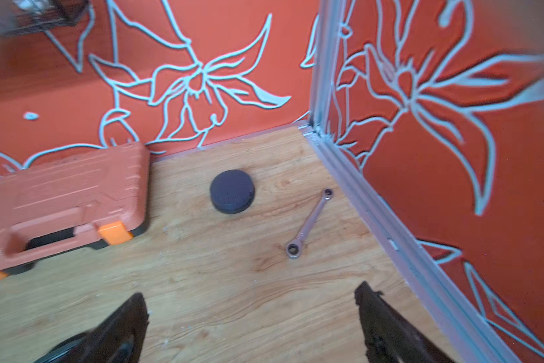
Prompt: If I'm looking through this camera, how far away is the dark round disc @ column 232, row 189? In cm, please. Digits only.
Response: 39.5

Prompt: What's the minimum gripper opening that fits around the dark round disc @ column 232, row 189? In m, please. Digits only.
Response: 0.078

